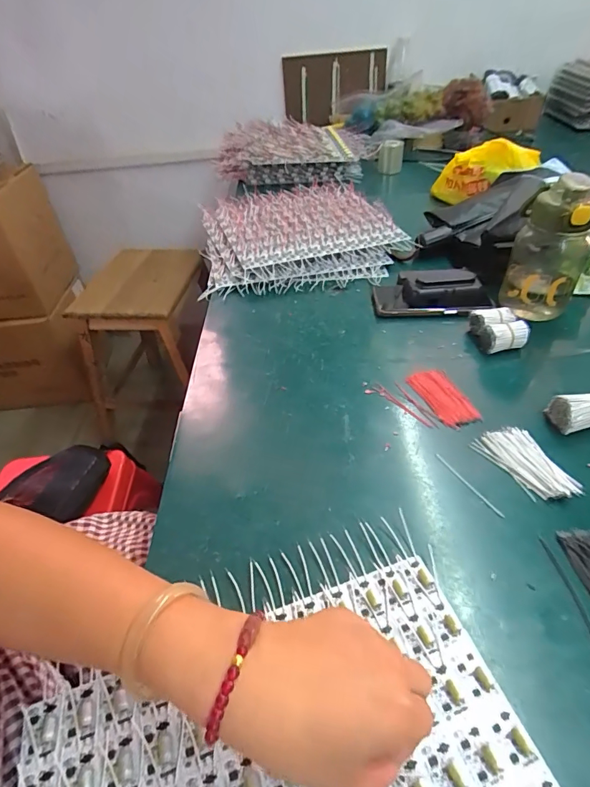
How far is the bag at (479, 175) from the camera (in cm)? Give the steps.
Edges: (432, 197), (537, 149)
Physical span ~ 21.9 cm
Span in the image = sqrt((537 - 432)**2 + (197 - 149)**2) = 115 px
Focal length ~ 430 px
Depth = focal length * physical span / span in the image = 430 * 21.9 / 115 = 81.9 cm
